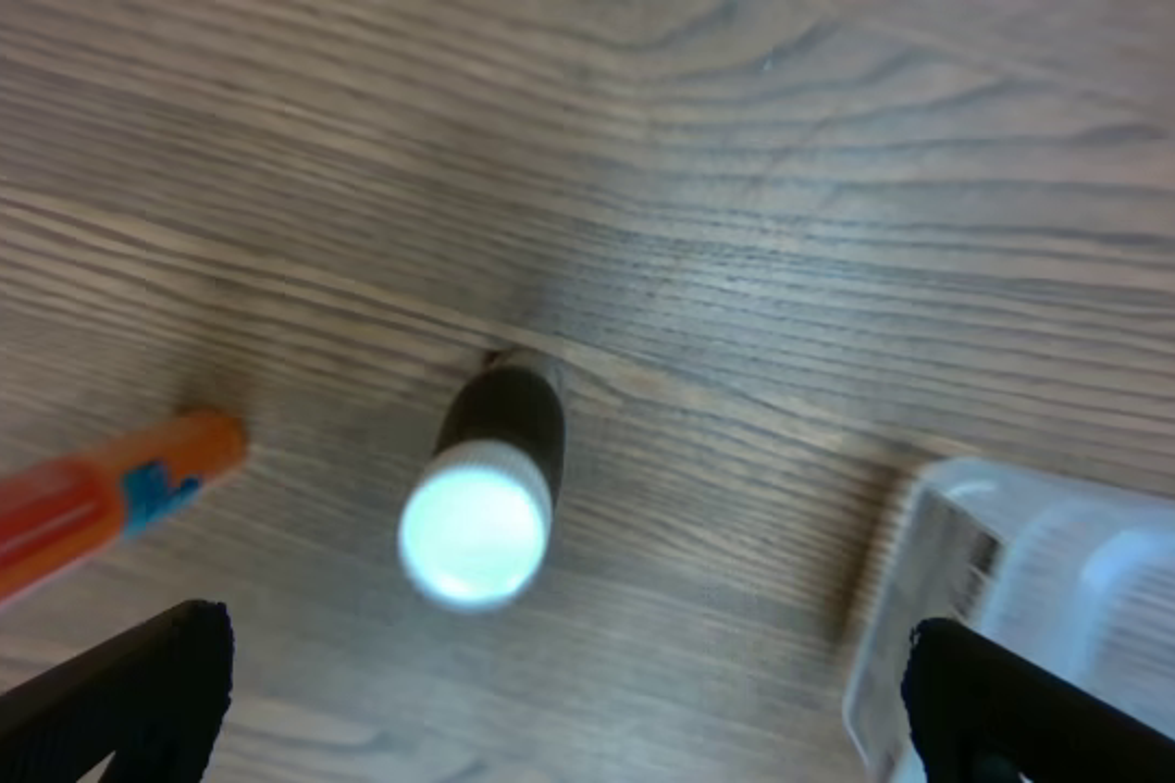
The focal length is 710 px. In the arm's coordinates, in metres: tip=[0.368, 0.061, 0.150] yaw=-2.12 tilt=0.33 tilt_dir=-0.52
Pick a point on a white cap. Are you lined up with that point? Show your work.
White cap: at (473, 523)
Spot straight below the gripper: (564, 528)
Error right in the picture ~ -0.018 m
Error up in the picture ~ 0.003 m
Picture right, in the arm's axes = (cos(yaw), sin(yaw)) = (cos(-2.12), sin(-2.12)) = (-0.522, -0.853)
Picture up, in the arm's axes = (-sin(yaw), cos(yaw)) = (0.853, -0.522)
Move = error right * picture right + error up * picture up = -0.018 * (-0.522, -0.853) + 0.003 * (0.853, -0.522) = (0.012, 0.014) m
Goal = tip + move = (0.368, 0.061) + (0.012, 0.014) = (0.380, 0.075) m
Distance to move = sqrt(0.012**2 + 0.014**2) = 0.018 m
Lined up (within 0.02 m)? 0.018 < 0.02, so yes
